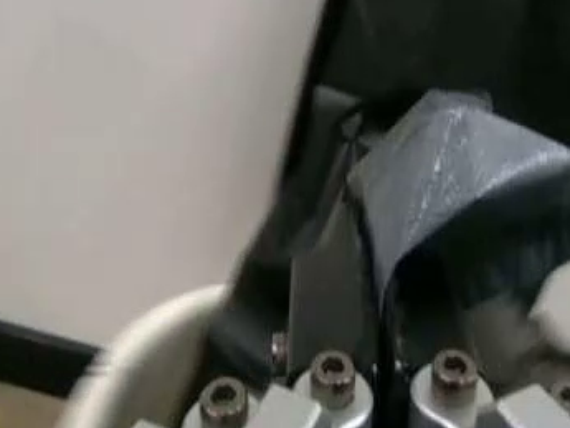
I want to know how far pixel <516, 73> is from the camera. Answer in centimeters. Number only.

48.2

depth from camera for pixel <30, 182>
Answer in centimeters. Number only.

47.7

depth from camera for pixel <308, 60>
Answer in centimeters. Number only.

48.4

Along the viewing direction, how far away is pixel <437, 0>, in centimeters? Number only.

45.6

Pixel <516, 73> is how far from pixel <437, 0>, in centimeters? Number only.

9.5

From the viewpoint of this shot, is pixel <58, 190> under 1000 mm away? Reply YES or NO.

YES

